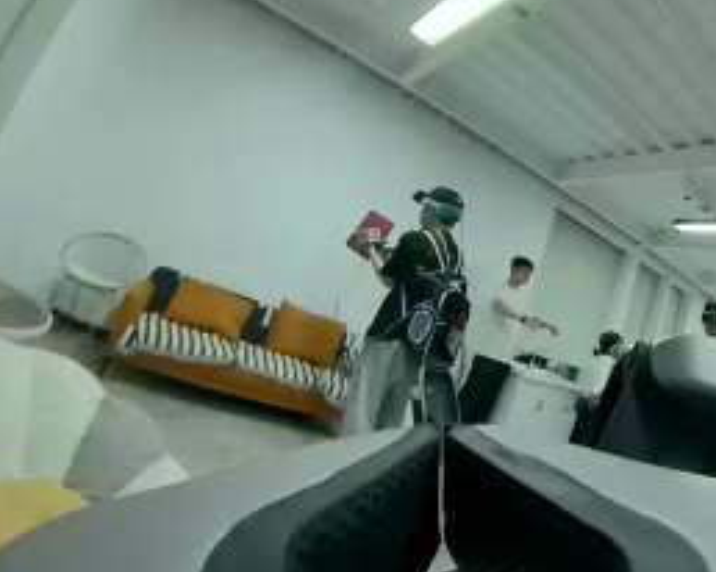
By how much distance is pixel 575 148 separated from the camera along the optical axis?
3400mm

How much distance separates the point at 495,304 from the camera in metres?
3.710

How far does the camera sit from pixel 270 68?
2.988m

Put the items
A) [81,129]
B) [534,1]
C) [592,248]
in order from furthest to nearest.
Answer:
1. [592,248]
2. [81,129]
3. [534,1]

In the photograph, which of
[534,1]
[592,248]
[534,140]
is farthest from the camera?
[592,248]

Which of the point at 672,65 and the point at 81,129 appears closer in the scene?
the point at 672,65

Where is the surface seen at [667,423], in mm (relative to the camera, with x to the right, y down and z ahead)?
(117, 58, 135)

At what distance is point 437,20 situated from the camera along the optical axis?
1.987 metres

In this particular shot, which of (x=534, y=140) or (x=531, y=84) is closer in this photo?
(x=531, y=84)

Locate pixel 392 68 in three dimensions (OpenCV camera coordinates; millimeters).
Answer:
(239, -1767, 3113)

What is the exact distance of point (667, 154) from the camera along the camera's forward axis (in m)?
2.671

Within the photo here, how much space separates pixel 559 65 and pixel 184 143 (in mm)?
2713

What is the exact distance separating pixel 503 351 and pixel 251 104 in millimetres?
3203

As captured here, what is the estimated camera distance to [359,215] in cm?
336.1

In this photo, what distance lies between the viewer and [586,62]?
7.260ft

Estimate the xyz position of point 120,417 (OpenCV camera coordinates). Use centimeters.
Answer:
(-75.3, 42.6, 128.4)

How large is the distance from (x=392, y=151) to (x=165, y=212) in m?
1.836

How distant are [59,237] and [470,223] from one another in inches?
128.18

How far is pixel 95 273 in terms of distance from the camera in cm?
275.2

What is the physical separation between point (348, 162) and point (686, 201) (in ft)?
11.044

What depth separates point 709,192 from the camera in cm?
296.3

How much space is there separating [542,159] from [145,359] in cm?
369.9

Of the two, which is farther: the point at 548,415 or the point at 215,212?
the point at 548,415
